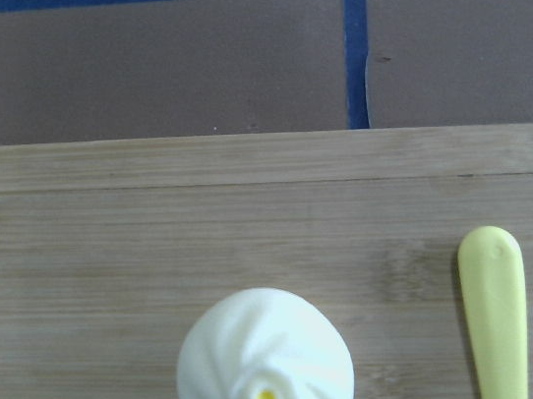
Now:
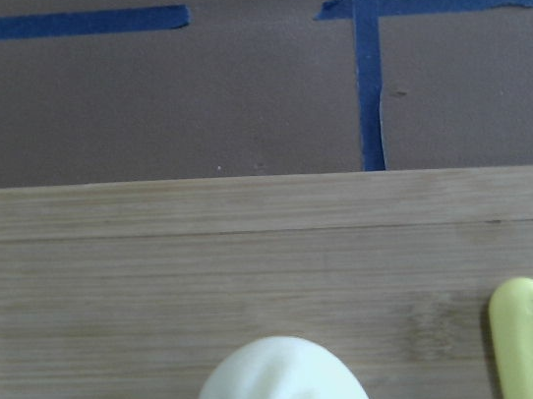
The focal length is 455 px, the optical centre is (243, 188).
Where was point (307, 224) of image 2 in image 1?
[293, 177]
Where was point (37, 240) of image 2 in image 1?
[49, 190]
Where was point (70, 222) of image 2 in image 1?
[78, 175]
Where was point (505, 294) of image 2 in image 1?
[473, 241]
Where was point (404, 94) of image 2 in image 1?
[389, 60]
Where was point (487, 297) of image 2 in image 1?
[457, 244]
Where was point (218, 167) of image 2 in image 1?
[214, 127]
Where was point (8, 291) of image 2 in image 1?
[23, 236]
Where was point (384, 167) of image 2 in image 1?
[367, 127]
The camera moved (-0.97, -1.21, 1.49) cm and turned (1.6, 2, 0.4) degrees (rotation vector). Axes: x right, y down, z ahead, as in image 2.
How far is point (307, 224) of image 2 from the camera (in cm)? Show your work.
Match in image 1: (293, 177)
Lens distortion: small
With the camera's turn undone = (293, 177) rotated by (-1.6, -2, -0.4) degrees = (277, 189)
Shift in y = 189 - 224 = -35 px
Pixels from centre = 189 - 188 = 1 px
Depth = (focal length * move down - pixels from centre * move ahead) / shift = (455 * (-1.21) - 1 * 1.49) / (-35) = (-550.55 - 1.49) / (-35) = -552.04 / (-35) = 15.8 cm
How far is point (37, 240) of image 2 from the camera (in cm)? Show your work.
Match in image 1: (49, 190)
Lens distortion: small
With the camera's turn undone = (49, 190) rotated by (-1.6, -2, -0.4) degrees = (30, 204)
Shift in y = 204 - 240 = -36 px
Pixels from centre = 204 - 188 = 16 px
Depth = (focal length * move down - pixels from centre * move ahead) / shift = (455 * (-1.21) - 16 * 1.49) / (-36) = (-550.55 - 23.84) / (-36) = -574.39 / (-36) = 16.0 cm
